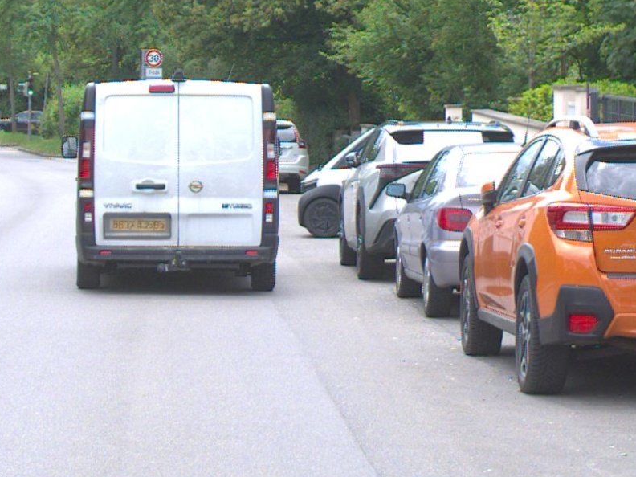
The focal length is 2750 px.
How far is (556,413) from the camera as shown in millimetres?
15216

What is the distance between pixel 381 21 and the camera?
71272mm

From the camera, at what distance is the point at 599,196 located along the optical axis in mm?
15456

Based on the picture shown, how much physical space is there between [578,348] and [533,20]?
43.2m

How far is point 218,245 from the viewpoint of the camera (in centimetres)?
2424

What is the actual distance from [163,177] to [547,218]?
837 cm

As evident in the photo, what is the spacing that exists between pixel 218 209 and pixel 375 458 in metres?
11.4

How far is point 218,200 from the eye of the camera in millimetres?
24223

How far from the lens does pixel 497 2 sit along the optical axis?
57.5 meters

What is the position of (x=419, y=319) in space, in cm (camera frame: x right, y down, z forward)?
(81, 64, 2192)

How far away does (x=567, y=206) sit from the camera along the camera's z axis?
52.1ft

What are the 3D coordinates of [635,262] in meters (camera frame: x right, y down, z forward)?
(1.75, 0.13, 15.29)

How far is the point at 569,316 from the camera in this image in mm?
15460

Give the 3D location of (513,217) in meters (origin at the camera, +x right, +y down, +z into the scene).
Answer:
(1.25, -0.13, 17.60)

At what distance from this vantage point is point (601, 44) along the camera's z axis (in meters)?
50.3
